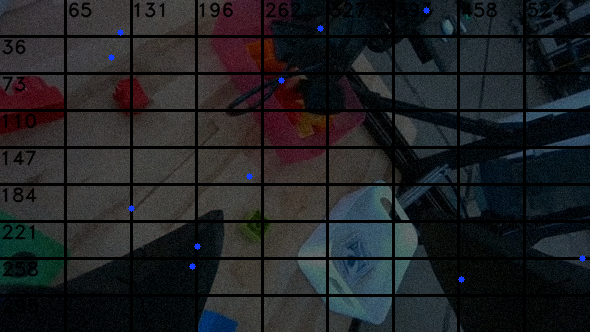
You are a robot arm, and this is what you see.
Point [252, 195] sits 43.0 centimeters from the camera.
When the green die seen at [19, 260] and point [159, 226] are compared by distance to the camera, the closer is the green die seen at [19, 260].
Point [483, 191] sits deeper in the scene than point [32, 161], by 189.5 centimeters.
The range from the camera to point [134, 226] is 32.5 centimeters.
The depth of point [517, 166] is 236.4 centimeters.
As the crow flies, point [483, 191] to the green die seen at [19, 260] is 251.9 centimeters.
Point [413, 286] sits 194.0 centimeters from the camera.
